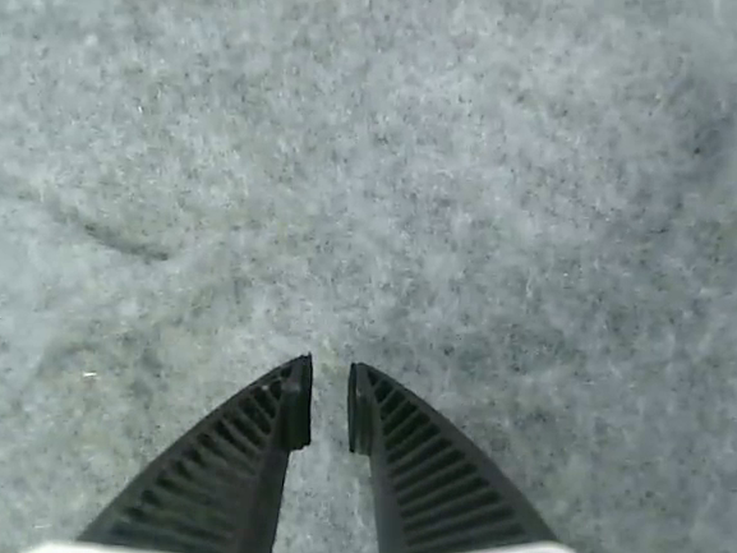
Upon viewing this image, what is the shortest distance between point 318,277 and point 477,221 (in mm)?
46

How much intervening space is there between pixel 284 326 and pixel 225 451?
57mm

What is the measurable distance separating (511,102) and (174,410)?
0.408 feet

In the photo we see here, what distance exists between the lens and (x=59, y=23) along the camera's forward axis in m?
0.168

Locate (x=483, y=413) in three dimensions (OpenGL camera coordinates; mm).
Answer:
(30, -36, -150)

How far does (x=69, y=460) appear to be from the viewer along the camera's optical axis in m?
0.151

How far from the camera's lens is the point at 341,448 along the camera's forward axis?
0.150 meters

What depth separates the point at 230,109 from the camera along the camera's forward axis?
16.4 cm

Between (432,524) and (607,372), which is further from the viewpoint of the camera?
(607,372)

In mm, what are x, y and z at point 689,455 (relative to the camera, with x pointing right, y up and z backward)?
(81, -45, -145)

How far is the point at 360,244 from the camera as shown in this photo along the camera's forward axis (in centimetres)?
15.8

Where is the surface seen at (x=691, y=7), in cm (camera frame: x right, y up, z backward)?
(9.0, 7.5, -16.2)

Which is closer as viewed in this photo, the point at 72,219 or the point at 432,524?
the point at 432,524

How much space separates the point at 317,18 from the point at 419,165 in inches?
2.04

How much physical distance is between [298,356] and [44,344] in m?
0.070

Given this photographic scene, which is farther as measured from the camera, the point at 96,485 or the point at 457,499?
the point at 96,485

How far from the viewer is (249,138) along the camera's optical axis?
0.162 metres

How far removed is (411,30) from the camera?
16.4cm

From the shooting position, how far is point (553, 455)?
147mm

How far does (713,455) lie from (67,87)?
7.89 inches

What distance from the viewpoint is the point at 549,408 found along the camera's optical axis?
14.9 cm
